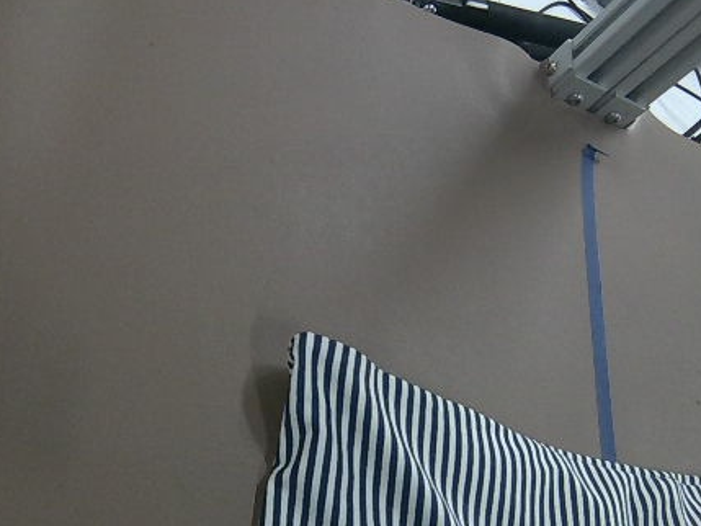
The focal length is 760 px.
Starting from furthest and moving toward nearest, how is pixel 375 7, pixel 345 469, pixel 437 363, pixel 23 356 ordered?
pixel 375 7 > pixel 437 363 > pixel 345 469 > pixel 23 356

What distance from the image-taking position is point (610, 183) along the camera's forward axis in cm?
49.9

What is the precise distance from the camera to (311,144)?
0.400 metres

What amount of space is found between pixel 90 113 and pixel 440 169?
0.628 feet

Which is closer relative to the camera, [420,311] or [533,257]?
[420,311]

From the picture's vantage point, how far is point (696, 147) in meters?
0.566

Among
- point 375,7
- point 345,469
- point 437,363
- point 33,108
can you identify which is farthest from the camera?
point 375,7

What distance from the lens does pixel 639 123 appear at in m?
0.542

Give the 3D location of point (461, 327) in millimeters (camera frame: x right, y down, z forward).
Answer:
(57, 33, 391)

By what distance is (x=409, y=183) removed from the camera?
1.374ft

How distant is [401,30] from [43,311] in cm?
28.4

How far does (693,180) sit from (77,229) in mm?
425

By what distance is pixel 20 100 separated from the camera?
33.4cm

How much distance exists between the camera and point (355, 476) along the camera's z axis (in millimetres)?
313

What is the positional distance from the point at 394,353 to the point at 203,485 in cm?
11.5

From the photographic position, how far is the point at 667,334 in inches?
18.13

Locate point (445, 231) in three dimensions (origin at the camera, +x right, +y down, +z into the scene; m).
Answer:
(0.051, -0.017, 0.415)

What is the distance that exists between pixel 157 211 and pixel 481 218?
185 mm

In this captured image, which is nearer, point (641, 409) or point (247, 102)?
point (247, 102)

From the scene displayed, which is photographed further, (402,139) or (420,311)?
(402,139)

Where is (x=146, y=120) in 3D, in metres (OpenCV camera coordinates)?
(-0.096, -0.067, 0.360)

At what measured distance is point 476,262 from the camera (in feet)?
1.363

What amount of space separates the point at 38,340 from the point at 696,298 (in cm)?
39.4
